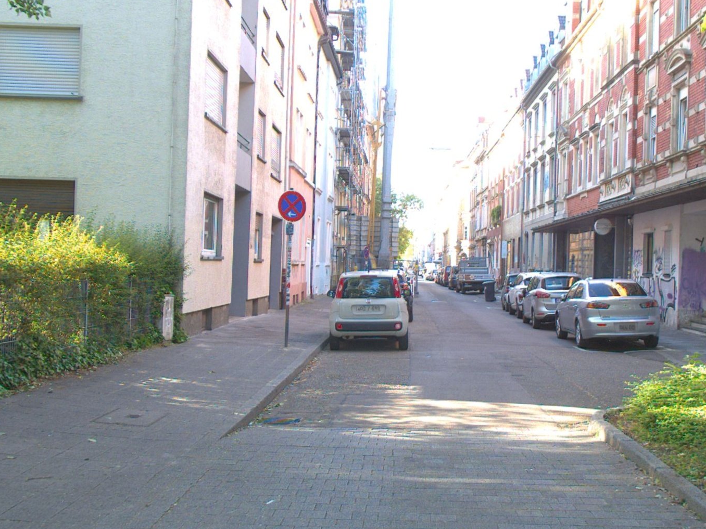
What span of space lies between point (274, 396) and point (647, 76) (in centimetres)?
2137

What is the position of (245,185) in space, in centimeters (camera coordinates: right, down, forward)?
(-276, -194, 2174)

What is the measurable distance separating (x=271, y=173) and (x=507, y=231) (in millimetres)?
41130

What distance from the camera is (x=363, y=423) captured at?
29.4 feet

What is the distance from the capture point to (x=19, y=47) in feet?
53.0

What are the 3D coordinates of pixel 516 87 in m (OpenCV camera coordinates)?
(12.35, -12.70, 62.67)

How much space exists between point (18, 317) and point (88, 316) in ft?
6.49

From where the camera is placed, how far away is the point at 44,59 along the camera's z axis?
635 inches

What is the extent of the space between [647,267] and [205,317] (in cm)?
1551

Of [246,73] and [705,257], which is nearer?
[246,73]

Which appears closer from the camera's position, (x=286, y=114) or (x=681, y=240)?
(x=681, y=240)

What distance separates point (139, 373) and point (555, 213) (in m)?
35.2

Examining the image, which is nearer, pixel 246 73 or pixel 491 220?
pixel 246 73

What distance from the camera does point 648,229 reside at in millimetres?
26293

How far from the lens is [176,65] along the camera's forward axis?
15.8 meters

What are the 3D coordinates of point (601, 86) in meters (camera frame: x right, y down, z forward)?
(10.21, -6.99, 34.11)

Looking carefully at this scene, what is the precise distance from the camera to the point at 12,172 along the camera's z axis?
16.0m

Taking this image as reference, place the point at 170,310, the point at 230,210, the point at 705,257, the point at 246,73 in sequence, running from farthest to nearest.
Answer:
the point at 705,257, the point at 246,73, the point at 230,210, the point at 170,310

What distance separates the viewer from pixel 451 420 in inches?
352

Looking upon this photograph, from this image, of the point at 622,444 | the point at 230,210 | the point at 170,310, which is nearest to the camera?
the point at 622,444

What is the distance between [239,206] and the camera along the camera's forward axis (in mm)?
22777

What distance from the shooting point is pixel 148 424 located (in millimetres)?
7856

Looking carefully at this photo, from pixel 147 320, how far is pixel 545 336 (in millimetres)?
10840
